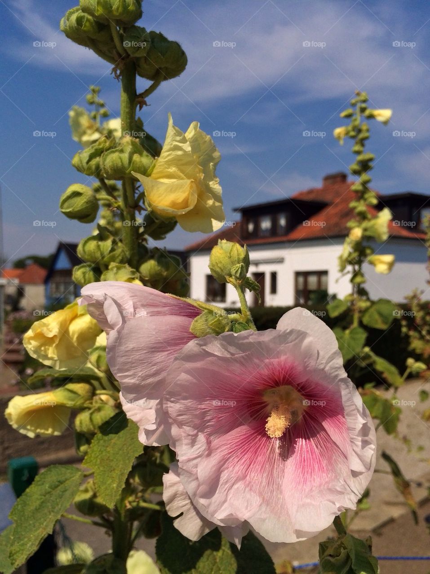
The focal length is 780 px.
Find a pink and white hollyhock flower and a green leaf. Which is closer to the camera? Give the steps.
Pink and white hollyhock flower: at (267, 430), depth ≈ 37.5 cm
Green leaf: at (41, 509), depth ≈ 45.8 cm
Comparison: 37.5 < 45.8
Closer: pink and white hollyhock flower
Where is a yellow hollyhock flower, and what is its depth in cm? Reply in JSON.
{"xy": [187, 180], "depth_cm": 43.1}
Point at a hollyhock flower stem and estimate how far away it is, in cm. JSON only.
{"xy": [129, 182], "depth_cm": 46.9}
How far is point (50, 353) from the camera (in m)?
0.479
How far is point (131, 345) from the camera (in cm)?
35.3
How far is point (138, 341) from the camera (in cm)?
35.5
